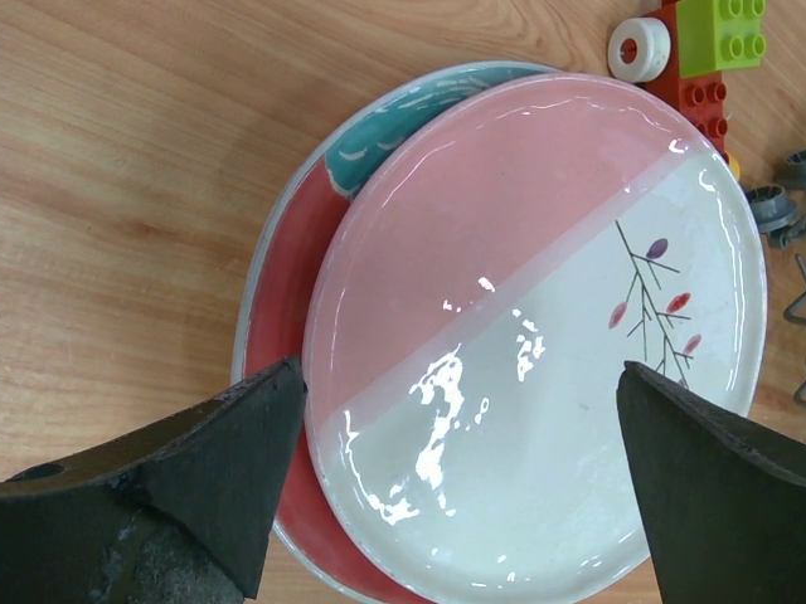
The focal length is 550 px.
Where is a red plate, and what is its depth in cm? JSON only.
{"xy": [280, 290], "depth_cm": 16.1}
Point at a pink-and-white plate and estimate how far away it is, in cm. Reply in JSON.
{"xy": [528, 316], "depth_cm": 20.4}
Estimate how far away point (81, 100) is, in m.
0.16
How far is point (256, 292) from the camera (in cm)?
15.7
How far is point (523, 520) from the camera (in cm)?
21.6
